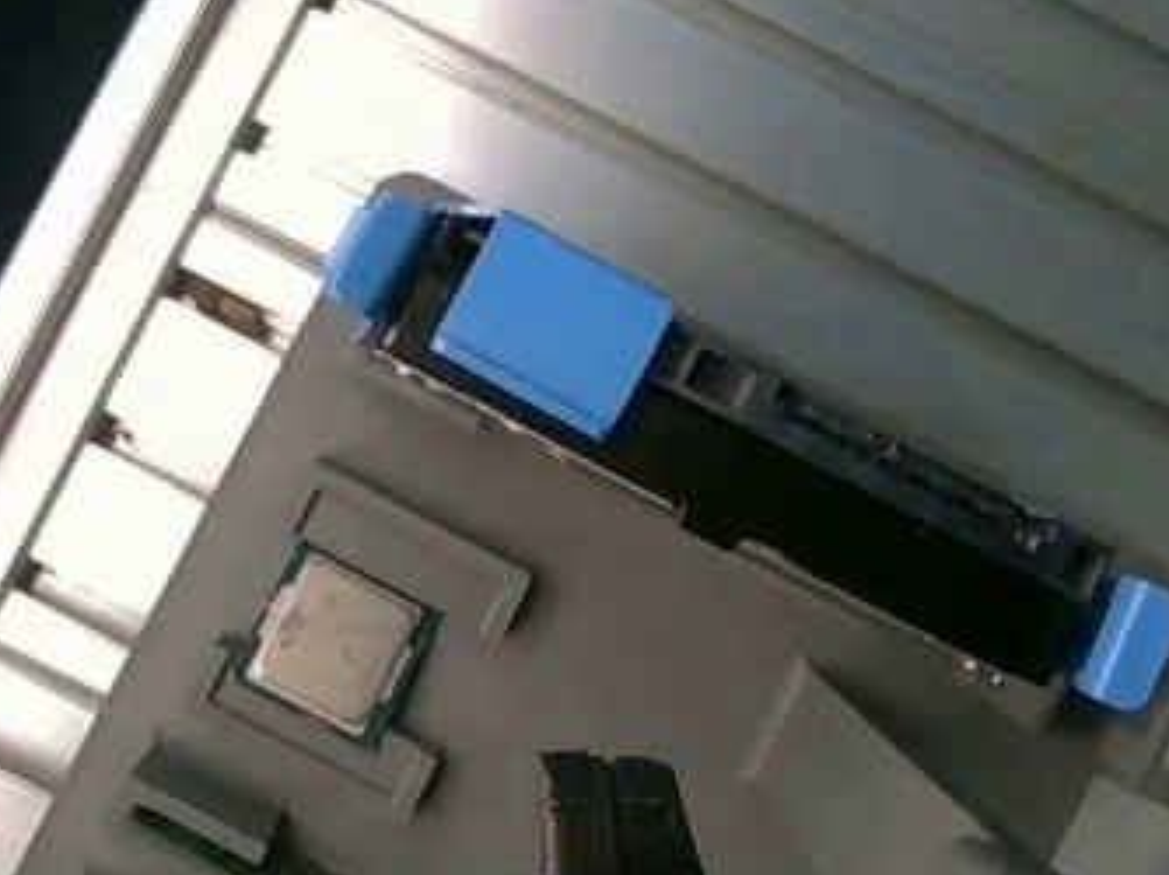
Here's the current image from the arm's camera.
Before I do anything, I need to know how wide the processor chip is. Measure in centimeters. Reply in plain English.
Around 4cm across.
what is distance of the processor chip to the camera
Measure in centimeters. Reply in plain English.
32cm from the camera.
